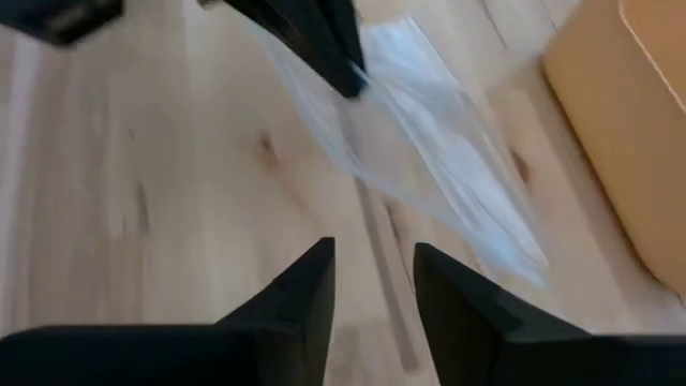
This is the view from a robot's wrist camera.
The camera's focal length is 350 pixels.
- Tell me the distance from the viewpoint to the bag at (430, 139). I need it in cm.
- 24.3 centimetres.
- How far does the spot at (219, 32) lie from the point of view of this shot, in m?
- 0.228 metres.
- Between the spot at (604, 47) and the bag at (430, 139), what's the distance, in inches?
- 5.6 inches.
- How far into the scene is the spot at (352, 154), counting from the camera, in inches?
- 8.7 inches.
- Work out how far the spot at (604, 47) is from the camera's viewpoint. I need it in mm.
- 245 millimetres.
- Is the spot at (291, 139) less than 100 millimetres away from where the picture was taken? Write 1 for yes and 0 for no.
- 0
